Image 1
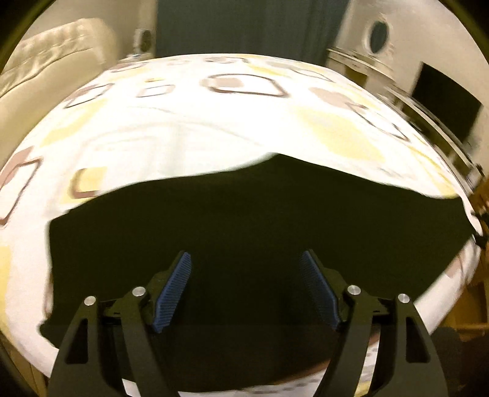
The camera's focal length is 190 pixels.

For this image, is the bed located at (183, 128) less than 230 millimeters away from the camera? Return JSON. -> {"value": false}
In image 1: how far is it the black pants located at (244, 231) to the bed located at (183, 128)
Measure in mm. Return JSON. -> {"value_mm": 231}
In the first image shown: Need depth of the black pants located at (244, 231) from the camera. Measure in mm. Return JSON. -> {"value_mm": 174}
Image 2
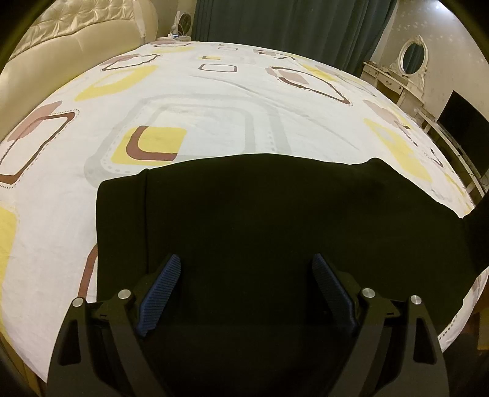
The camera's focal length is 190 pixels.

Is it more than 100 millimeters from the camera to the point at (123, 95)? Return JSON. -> {"value": true}
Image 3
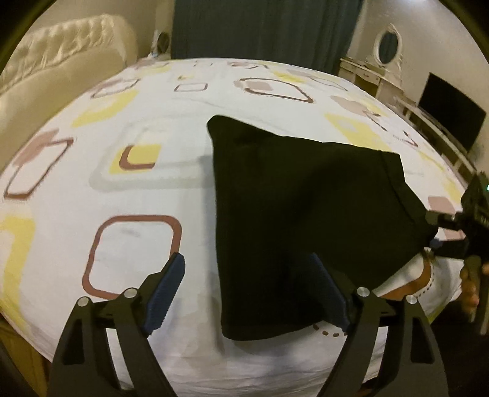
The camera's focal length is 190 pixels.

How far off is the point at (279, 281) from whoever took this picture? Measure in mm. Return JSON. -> {"value_mm": 111}
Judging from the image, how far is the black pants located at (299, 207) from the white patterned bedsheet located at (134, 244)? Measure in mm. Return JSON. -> {"value_mm": 158}
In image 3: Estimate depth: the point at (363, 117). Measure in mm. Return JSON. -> {"value_mm": 517}
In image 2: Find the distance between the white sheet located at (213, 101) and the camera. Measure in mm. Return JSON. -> {"value_mm": 263}
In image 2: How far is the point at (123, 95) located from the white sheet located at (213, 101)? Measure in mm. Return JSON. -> {"value_mm": 195}
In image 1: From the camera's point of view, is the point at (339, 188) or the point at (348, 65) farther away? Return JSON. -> {"value": "point at (348, 65)"}
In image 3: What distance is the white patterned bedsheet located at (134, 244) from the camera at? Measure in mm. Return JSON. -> {"value_mm": 157}
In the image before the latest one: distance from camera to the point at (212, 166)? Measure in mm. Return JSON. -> {"value_mm": 137}
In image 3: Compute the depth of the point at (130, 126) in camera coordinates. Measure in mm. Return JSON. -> {"value_mm": 307}
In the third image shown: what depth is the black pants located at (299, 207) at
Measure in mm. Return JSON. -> {"value_mm": 149}
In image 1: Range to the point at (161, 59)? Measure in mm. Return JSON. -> {"value_mm": 913}
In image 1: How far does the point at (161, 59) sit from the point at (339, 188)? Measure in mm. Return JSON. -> {"value_mm": 1413}
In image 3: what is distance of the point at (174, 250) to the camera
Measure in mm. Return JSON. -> {"value_mm": 160}
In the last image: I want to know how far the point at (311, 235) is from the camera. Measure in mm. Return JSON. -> {"value_mm": 139}
